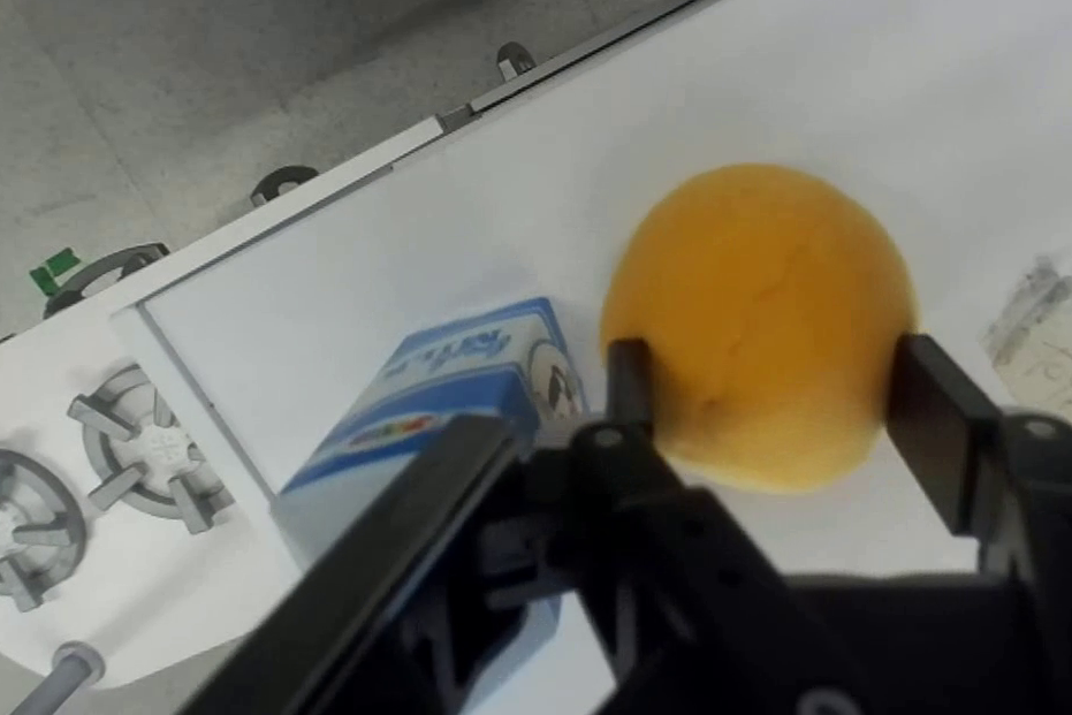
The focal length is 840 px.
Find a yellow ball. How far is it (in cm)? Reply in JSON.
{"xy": [760, 287], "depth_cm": 16.1}
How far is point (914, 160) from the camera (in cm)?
21.3
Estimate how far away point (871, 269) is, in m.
0.17
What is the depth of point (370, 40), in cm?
101.7
